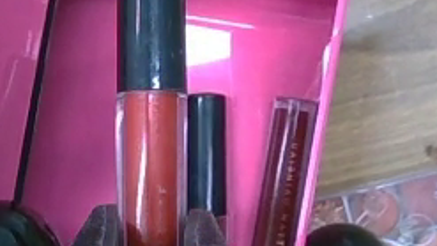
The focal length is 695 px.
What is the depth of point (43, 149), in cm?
23.1
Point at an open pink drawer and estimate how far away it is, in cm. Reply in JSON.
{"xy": [273, 6], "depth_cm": 21.5}
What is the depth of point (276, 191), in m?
0.210
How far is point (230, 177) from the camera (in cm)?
21.8
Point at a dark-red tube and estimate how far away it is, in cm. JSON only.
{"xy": [149, 147], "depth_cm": 12.9}
